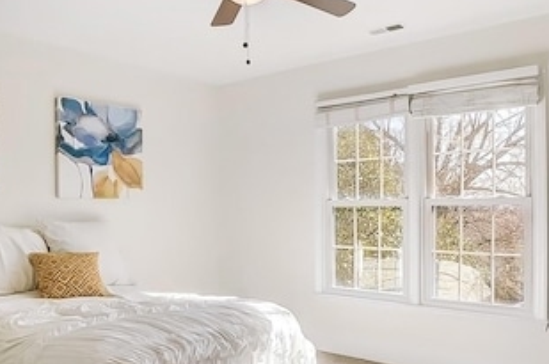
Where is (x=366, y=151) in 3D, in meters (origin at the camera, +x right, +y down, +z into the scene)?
(0.74, -0.23, 4.38)

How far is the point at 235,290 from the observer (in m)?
5.11

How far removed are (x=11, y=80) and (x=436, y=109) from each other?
3.00 m

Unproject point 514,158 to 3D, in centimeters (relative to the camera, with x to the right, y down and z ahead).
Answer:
(160, -14, 364)

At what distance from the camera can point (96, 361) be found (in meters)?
2.07

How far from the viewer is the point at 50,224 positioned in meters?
3.82

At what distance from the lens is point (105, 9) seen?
3434 millimetres

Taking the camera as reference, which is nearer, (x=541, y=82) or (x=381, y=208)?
(x=541, y=82)

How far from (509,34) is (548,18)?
0.24 m

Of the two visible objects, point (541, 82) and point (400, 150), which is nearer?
point (541, 82)

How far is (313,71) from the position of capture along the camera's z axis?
15.3 ft

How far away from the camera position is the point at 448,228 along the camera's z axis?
388 cm

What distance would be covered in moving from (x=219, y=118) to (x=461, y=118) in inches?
94.0

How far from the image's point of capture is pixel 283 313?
303cm

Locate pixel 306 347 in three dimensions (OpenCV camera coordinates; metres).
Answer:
(0.18, 0.95, 3.00)

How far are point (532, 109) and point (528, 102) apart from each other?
11 centimetres

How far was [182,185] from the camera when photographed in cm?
499

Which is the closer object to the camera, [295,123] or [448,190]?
[448,190]

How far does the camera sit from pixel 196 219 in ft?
16.7

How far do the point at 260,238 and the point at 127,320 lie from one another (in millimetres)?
2488

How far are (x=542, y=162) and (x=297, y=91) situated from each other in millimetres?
2109
